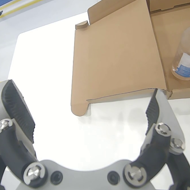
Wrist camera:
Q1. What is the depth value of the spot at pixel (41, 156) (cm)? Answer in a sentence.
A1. From where the picture was taken, the spot at pixel (41, 156) is about 41.6 cm away.

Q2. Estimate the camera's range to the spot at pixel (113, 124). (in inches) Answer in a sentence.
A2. From the lens, the spot at pixel (113, 124) is about 15.0 in away.

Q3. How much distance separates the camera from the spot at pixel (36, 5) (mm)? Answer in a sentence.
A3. From the lens, the spot at pixel (36, 5) is about 2061 mm away.

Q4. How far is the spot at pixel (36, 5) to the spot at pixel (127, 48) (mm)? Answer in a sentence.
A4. The spot at pixel (36, 5) and the spot at pixel (127, 48) sit about 2418 mm from each other.

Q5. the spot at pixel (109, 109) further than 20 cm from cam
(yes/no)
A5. Yes.

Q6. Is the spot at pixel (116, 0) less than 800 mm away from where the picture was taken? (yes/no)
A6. Yes.

